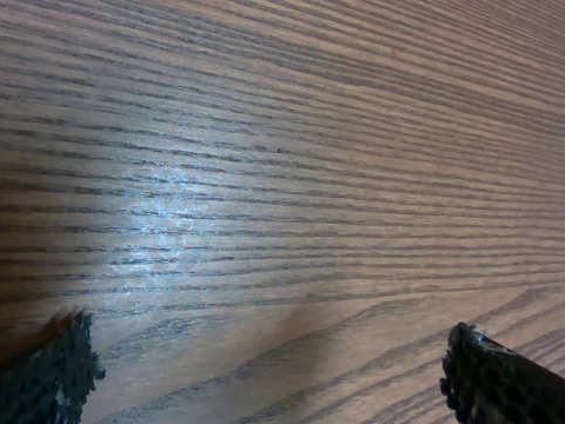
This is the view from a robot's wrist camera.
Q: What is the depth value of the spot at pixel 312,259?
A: 133 mm
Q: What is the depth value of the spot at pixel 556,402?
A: 63 mm
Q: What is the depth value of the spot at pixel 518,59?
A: 199 mm
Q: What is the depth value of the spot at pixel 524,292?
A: 193 mm
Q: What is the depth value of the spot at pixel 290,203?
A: 130 mm
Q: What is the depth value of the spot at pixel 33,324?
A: 93 mm
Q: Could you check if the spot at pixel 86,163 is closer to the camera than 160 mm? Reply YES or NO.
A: YES
